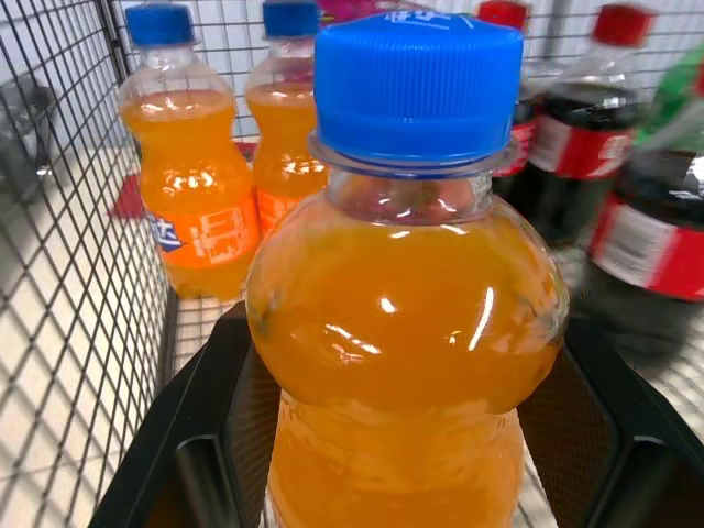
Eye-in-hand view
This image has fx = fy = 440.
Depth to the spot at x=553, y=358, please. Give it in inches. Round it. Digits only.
3
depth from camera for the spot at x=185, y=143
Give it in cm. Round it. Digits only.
22
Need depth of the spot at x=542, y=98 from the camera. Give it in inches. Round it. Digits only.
10
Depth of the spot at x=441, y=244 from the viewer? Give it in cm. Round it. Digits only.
7
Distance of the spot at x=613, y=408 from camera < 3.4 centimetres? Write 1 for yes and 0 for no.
0
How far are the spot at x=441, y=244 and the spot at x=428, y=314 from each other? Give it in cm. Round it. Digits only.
1
